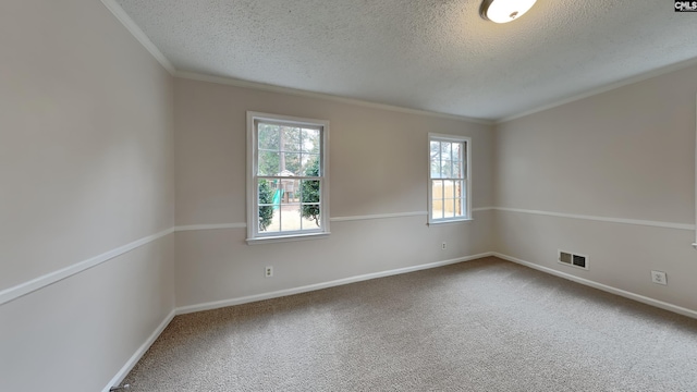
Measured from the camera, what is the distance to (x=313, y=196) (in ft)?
9.93

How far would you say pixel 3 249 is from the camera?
0.92 m

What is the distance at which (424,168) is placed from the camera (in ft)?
12.1

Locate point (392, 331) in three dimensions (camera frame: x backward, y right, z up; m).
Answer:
(-2.11, 0.39, -1.21)

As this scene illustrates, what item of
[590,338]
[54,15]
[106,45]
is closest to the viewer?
[54,15]

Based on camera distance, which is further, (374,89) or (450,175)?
(450,175)

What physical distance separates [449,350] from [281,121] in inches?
110

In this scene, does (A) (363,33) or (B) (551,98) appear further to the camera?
(B) (551,98)

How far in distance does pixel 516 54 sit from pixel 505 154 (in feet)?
7.73

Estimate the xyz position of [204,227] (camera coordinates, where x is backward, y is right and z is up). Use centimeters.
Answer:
(-250, -153, -33)

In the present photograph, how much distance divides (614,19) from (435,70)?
4.06 ft

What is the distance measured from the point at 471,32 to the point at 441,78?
2.65 feet

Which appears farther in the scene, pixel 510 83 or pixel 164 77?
pixel 510 83

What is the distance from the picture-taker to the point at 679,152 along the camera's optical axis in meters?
2.33

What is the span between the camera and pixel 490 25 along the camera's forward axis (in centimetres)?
173

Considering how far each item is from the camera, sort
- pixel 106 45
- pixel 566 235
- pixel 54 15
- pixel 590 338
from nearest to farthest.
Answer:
pixel 54 15 < pixel 106 45 < pixel 590 338 < pixel 566 235

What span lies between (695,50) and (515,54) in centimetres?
152

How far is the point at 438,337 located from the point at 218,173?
2661 millimetres

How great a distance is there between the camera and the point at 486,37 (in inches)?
73.6

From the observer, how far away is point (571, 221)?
3207 mm

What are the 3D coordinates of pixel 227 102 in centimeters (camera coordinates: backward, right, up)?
(-256, -132, 101)

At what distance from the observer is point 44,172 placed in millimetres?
1076

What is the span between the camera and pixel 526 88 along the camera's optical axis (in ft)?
9.37
